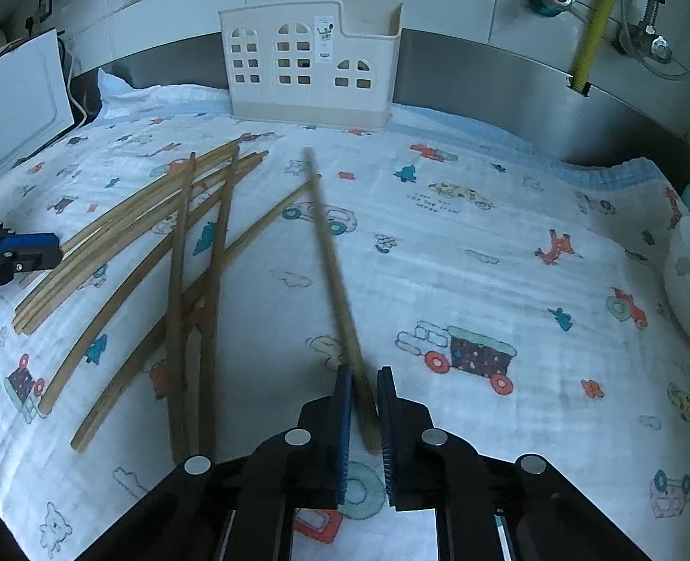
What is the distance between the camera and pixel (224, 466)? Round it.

Around 3 inches

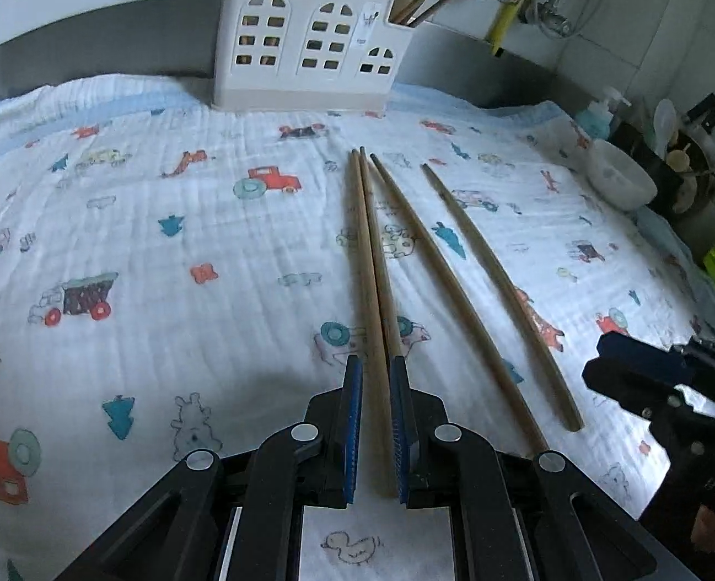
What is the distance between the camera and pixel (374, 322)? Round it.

Around 6 inches

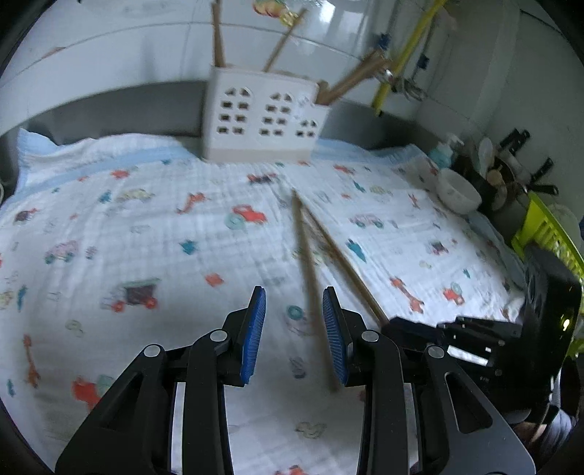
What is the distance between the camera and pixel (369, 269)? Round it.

Around 9 inches

